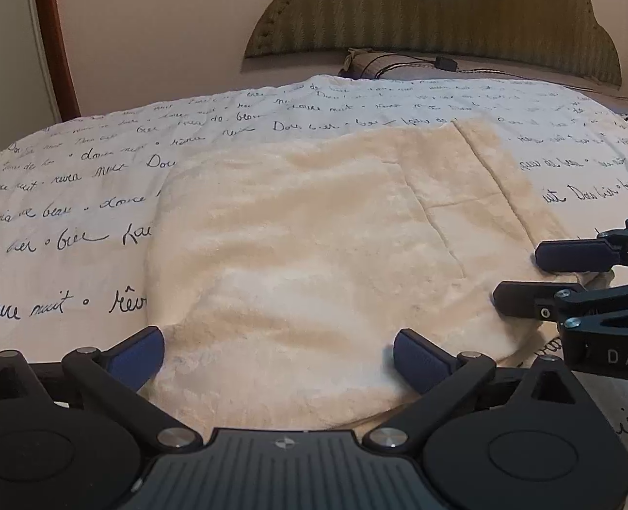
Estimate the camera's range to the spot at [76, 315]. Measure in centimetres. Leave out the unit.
18.2

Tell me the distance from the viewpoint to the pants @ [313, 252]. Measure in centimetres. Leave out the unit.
19.2

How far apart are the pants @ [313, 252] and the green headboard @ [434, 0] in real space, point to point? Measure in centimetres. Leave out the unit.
144.3

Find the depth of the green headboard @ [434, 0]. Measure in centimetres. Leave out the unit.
111.3

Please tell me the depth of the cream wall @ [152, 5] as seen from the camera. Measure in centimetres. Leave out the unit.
100.5

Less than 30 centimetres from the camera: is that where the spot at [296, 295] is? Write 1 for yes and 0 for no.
1

